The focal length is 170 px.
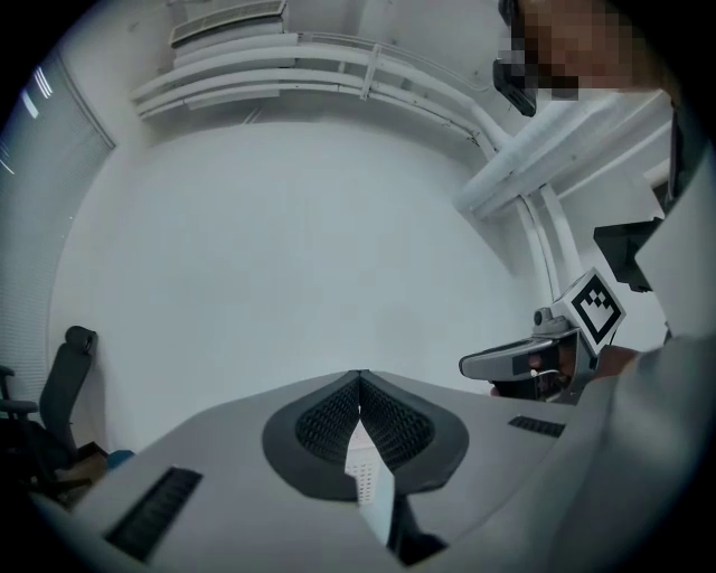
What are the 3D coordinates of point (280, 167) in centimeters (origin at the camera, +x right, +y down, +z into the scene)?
(-44.0, -68.4, 79.4)

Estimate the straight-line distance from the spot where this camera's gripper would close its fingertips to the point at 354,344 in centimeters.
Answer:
60.8

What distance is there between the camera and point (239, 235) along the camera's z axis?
67.0 cm

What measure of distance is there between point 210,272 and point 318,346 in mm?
578

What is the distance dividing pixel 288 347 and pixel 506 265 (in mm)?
1551

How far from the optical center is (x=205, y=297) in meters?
0.581

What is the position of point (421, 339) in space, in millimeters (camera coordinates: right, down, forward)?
(306, 253, 762)

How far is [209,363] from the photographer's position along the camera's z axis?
530 millimetres

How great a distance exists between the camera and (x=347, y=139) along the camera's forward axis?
0.958 metres

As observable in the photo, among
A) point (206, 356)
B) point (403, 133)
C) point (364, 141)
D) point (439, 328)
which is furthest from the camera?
point (403, 133)

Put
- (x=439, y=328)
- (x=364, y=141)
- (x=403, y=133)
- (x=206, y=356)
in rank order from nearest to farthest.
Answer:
(x=206, y=356), (x=439, y=328), (x=364, y=141), (x=403, y=133)

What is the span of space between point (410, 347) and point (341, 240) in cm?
59.7

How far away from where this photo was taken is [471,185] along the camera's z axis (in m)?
0.864

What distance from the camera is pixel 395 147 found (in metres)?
1.048

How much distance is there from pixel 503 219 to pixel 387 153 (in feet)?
3.611

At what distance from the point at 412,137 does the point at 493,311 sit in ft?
5.083

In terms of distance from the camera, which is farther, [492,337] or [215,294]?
[492,337]

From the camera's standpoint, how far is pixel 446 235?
94.8 centimetres

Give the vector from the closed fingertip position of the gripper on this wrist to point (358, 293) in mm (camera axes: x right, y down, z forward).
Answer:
(-3, -23, 629)

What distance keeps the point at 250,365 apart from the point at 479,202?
5.304 feet

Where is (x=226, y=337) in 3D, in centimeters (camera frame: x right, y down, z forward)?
(-53.4, 20.6, 57.3)

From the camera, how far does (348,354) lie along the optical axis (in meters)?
0.674

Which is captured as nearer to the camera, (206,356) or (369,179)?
(206,356)

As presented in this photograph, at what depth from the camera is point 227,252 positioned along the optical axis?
642mm

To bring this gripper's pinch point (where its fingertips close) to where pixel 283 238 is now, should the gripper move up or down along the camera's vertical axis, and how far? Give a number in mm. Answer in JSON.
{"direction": "up", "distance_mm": 272}

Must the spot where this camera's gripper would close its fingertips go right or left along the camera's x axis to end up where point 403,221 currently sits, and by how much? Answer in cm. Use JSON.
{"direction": "right", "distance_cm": 24.8}
